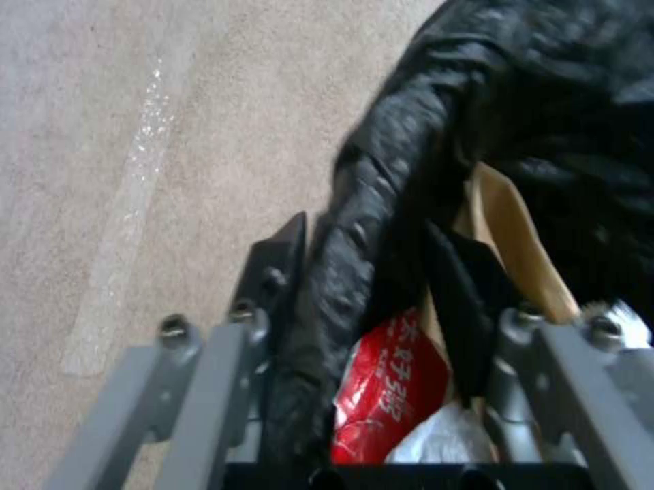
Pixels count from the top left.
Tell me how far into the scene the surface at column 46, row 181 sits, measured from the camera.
414 mm
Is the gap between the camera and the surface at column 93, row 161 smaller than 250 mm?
no
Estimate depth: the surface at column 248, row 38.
484 mm
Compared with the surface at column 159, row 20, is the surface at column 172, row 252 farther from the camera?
no
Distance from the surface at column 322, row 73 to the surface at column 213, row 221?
216 mm
